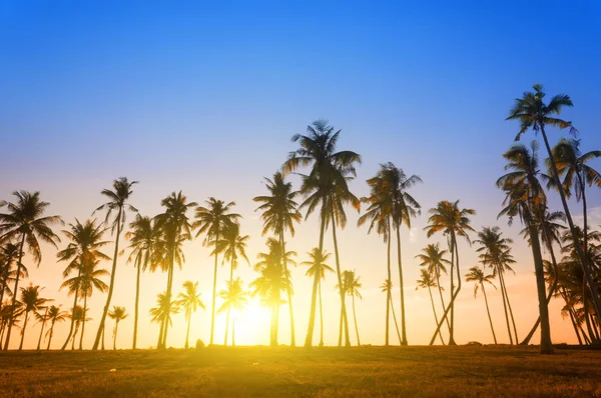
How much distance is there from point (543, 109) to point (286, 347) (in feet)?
93.9

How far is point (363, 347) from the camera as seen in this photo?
32.6m

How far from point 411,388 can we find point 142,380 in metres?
10.7

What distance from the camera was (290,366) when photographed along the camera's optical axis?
20047 mm

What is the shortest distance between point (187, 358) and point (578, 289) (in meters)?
48.3

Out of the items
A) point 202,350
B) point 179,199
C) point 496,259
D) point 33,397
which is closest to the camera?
point 33,397

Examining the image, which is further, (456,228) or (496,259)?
(496,259)

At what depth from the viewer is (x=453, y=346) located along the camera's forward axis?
36781 mm

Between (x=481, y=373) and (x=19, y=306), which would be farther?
(x=19, y=306)

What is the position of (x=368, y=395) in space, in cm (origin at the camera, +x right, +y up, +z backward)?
(226, -656, -1283)

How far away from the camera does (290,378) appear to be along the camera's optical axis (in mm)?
16172

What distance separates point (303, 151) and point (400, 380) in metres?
22.4

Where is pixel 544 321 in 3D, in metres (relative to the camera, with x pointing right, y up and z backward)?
(18.71, -9.41, -29.50)

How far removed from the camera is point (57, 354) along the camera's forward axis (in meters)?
31.0

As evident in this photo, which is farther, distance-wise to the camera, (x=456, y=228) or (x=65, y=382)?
(x=456, y=228)

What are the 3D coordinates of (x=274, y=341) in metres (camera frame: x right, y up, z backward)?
(-3.35, -18.69, -50.38)

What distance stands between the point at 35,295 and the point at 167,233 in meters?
38.8

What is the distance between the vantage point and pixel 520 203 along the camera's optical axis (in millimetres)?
35625

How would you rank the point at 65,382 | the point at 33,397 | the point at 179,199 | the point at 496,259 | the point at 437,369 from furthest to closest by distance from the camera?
the point at 496,259
the point at 179,199
the point at 437,369
the point at 65,382
the point at 33,397

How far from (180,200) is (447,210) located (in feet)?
105

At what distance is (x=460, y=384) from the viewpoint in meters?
14.4

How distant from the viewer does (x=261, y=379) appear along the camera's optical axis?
52.4 feet

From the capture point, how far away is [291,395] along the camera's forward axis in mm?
13305
